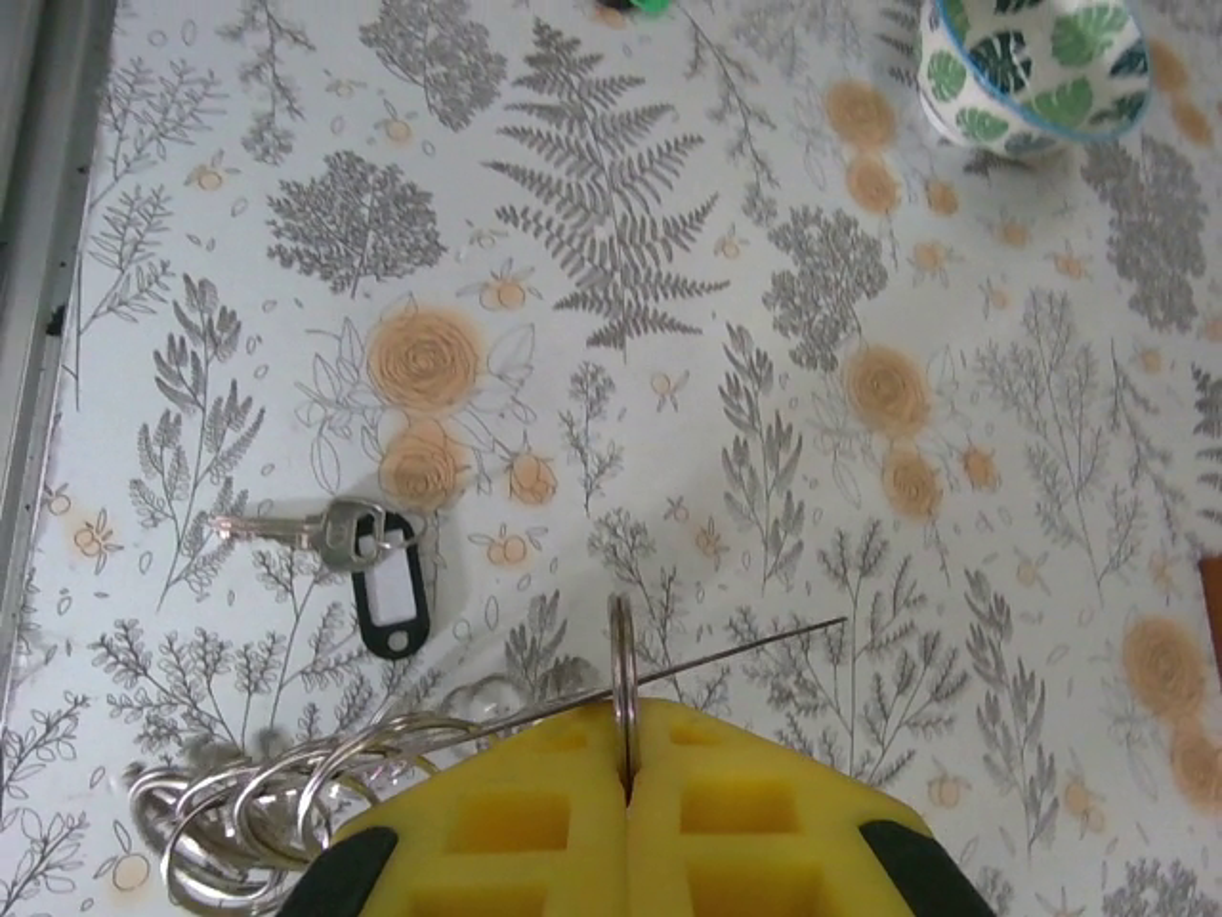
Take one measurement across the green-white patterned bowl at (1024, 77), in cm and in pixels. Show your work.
Actual size ≈ 11.0 cm
Opposite edges: (919, 79), (1150, 79)
Apparent size = 1150 - 919 = 231 px
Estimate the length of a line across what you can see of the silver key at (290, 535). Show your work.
Actual size ≈ 5.0 cm
Opposite edges: (220, 535), (384, 535)
Apparent size = 384 - 220 = 164 px
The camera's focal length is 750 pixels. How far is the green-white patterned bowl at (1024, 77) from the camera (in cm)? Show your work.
Depth = focal length × actual size / apparent size = 750 × 11.0 / 231 = 35.7 cm
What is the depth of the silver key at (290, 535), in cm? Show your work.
Depth = focal length × actual size / apparent size = 750 × 5.0 / 164 = 22.9 cm
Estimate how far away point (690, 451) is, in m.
0.29
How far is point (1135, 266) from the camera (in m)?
0.39
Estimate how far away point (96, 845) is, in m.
0.20
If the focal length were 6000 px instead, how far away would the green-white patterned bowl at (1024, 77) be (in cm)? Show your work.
Depth = focal length × actual size / apparent size = 6000 × 11.0 / 231 = 285.7 cm
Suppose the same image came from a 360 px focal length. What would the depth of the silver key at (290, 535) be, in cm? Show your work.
Depth = focal length × actual size / apparent size = 360 × 5.0 / 164 = 11.0 cm
